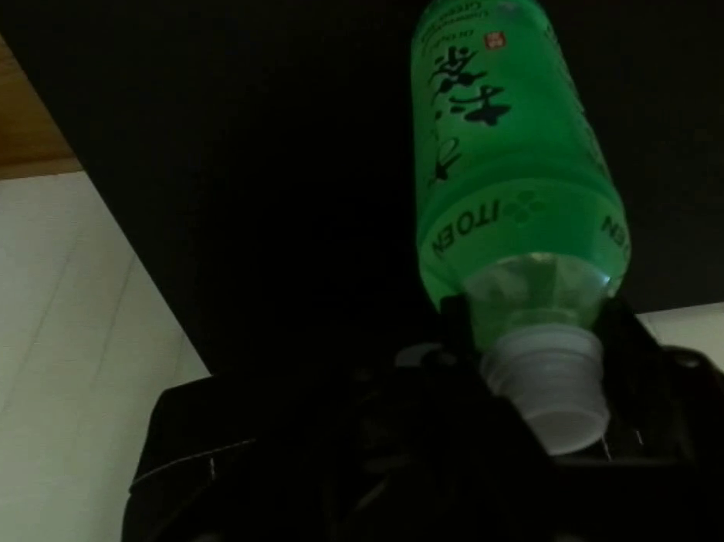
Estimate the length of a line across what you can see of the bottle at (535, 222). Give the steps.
Physical size ≈ 6.2 cm
Opposite edges: (418, 226), (625, 219)
Apparent size = sqrt((625 - 418)^2 + (226 - 219)^2) = 207 px
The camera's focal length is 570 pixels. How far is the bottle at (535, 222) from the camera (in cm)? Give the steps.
Distance from the camera = focal length * physical size / apparent size = 570 * 6.2 / 207 = 17.1 cm
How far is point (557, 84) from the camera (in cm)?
19.8
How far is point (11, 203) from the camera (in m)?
0.809
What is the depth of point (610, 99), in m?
0.377
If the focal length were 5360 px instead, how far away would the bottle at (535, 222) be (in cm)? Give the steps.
Distance from the camera = focal length * physical size / apparent size = 5360 * 6.2 / 207 = 160.5 cm
